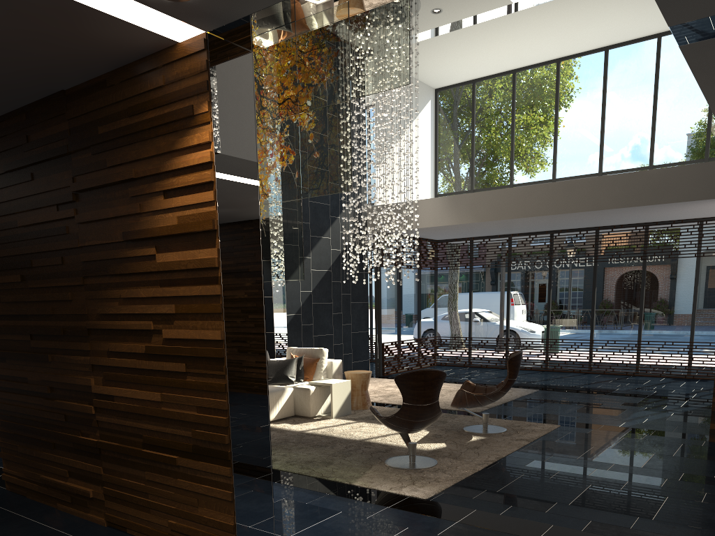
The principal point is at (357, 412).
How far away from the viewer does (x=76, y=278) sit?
12.8 feet

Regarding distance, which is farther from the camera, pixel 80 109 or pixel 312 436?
pixel 312 436

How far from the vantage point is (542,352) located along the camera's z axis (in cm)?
1236

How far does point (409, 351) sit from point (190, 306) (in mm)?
9980

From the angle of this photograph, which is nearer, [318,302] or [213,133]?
[213,133]

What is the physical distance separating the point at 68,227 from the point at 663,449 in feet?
18.2

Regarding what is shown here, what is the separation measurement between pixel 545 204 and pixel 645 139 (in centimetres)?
282

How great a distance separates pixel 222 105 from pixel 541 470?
3.85 m

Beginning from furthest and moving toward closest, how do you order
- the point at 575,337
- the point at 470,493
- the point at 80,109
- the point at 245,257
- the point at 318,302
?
1. the point at 575,337
2. the point at 318,302
3. the point at 470,493
4. the point at 80,109
5. the point at 245,257

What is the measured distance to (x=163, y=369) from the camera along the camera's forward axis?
3510 mm

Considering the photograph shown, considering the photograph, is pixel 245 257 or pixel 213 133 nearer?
pixel 213 133

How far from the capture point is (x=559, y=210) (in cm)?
958

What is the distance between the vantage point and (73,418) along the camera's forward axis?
166 inches

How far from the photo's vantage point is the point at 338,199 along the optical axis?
10.6 metres

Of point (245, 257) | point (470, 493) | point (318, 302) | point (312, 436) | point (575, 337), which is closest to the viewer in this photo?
point (245, 257)

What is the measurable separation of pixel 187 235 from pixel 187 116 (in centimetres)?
58

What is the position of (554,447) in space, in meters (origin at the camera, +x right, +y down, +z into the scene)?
(2.00, 0.36, 6.11)

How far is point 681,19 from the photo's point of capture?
9.48ft

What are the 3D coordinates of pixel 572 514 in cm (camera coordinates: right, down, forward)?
(152, 71, 424)

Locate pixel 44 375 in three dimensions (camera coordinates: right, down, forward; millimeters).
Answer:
(-2254, -265, 4333)

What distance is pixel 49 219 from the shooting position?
13.0 feet

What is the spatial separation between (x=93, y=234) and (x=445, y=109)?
36.6 feet

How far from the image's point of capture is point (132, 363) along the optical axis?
3680 millimetres
